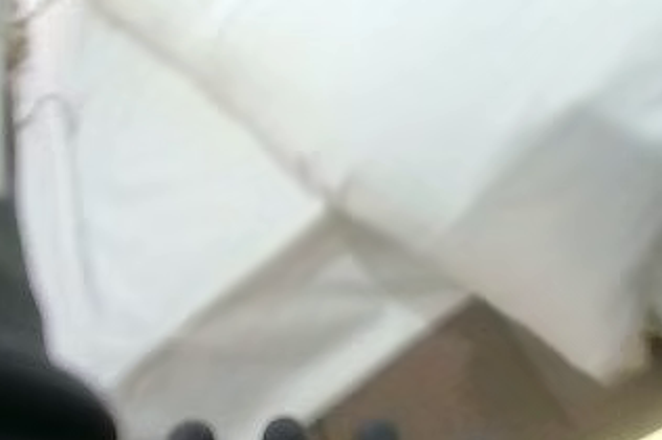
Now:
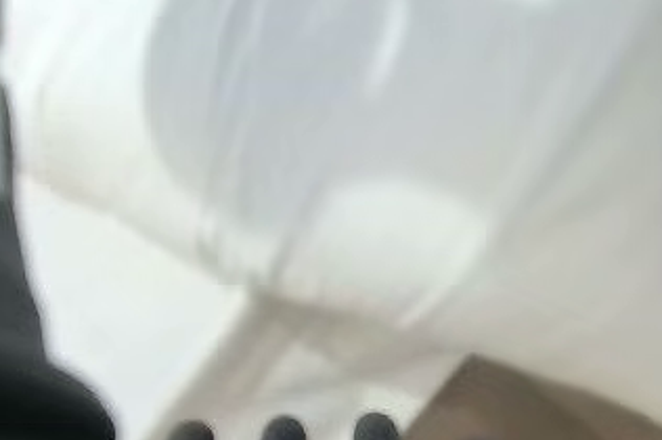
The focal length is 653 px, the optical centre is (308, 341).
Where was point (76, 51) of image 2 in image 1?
[252, 7]
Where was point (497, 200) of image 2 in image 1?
[490, 178]
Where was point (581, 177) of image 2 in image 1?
[545, 176]
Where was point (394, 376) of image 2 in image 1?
[410, 298]
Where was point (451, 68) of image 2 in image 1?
[485, 85]
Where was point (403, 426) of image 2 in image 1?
[407, 335]
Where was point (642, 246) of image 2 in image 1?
[573, 231]
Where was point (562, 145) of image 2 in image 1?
[538, 153]
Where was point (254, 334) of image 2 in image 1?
[318, 236]
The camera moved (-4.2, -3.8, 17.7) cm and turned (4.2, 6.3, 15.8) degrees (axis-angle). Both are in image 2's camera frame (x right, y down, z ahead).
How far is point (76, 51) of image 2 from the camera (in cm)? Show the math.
In image 1: (252, 7)
Lens distortion: too large to triangulate
Depth ≈ 39.8 cm
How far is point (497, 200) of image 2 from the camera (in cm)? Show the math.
In image 1: (490, 178)
Lens distortion: small
With the camera's turn undone = (490, 178) rotated by (-4.2, -6.3, -15.8) degrees = (371, 198)
Shift in x = 371 - 497 = -126 px
Pixels from centre = 371 - 308 = 63 px
Depth = (focal length * move right - pixels from centre * move ahead) / shift = (653 * (-4.2) - 63 * 17.7) / (-126) = (-2742.6 - 1115.1) / (-126) = -3857.7 / (-126) = 30.6 cm
